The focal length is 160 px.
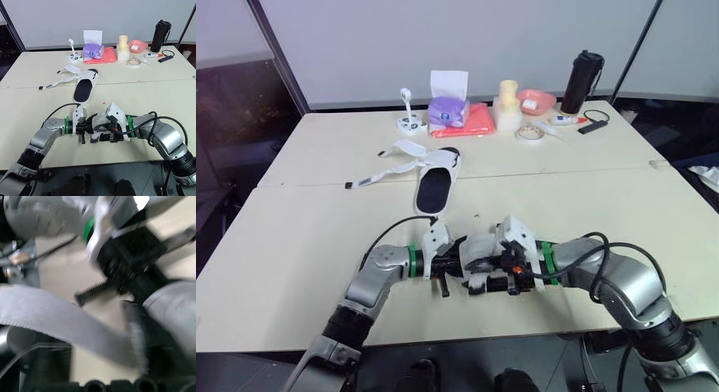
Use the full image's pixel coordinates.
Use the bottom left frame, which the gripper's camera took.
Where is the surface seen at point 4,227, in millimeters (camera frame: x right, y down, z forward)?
(-112, -79, 182)

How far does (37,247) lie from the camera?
294 mm

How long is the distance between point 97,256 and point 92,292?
0.03 metres

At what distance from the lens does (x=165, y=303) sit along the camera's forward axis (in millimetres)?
105

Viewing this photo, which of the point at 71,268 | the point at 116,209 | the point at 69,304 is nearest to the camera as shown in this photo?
the point at 69,304

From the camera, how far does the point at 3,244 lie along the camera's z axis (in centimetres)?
20.6

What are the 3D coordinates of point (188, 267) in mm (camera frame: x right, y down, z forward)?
(103, -30, 188)

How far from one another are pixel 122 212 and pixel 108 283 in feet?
0.22

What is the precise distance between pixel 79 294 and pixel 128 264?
0.05 metres

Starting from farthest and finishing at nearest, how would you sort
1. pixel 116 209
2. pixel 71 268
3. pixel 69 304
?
pixel 71 268, pixel 116 209, pixel 69 304

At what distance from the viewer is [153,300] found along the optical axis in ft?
0.31

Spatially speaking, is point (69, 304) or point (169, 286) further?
point (169, 286)

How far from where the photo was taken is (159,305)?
8.8 cm

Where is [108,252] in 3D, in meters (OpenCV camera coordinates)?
(0.009, -0.035, 0.138)

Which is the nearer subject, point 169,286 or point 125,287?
point 169,286

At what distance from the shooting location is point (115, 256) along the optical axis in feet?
0.44

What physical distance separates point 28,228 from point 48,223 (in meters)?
0.03

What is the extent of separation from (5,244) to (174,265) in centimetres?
22.1

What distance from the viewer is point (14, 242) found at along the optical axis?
0.701ft

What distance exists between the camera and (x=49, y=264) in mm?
262

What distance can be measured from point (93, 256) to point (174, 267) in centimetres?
10.5

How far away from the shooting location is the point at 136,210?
90mm

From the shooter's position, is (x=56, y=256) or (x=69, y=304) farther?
(x=56, y=256)
